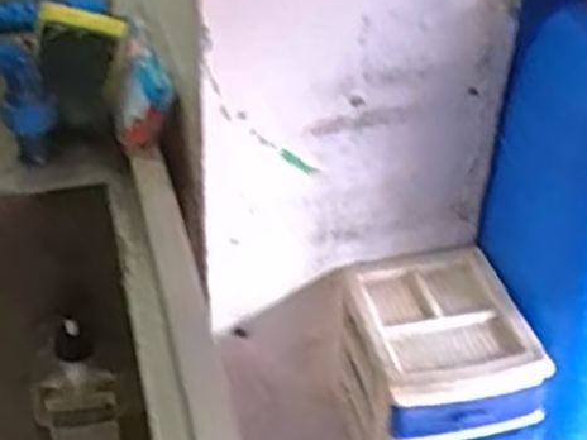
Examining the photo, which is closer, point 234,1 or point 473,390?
point 234,1

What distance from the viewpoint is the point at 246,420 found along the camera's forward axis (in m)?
0.99

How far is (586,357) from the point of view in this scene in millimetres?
831

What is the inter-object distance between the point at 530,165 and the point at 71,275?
44.1 cm

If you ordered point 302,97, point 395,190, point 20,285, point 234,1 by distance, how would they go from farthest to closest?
point 20,285, point 395,190, point 302,97, point 234,1

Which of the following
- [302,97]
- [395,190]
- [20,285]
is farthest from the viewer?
[20,285]

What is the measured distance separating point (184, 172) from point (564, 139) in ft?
1.01

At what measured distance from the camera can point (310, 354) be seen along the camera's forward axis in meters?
0.96

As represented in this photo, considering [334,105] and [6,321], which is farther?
[6,321]

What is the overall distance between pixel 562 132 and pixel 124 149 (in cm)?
36.8

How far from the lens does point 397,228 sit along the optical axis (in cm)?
88.5

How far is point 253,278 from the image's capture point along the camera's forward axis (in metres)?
0.87

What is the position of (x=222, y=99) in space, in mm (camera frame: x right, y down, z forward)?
(-54, -91, 747)

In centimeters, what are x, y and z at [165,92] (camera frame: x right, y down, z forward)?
(-10.8, -10.7, 83.3)

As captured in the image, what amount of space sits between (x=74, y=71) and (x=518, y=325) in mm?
442

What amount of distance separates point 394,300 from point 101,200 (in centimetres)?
27.2

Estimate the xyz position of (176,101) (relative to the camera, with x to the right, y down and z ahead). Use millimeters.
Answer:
(-98, -99, 832)

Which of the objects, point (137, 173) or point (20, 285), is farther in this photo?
point (20, 285)

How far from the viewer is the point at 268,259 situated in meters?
0.86

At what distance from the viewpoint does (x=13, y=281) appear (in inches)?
37.46

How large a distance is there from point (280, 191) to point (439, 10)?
0.647 feet

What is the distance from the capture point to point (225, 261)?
849mm

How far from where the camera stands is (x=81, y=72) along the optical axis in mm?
872
